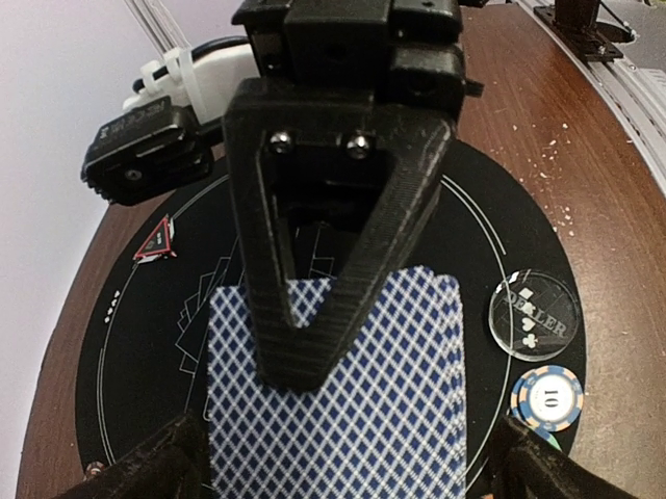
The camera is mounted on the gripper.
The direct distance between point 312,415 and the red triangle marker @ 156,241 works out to 34.3 centimeters.
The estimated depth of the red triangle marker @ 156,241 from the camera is 35.2 centimeters.
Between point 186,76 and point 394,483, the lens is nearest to point 394,483.
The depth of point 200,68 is 11.0 centimeters.
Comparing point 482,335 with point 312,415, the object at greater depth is point 482,335.
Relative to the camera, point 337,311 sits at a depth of 8.2 centimeters.
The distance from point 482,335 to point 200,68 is 20.9 centimeters.
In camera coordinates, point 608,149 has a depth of 24.9 centimeters.
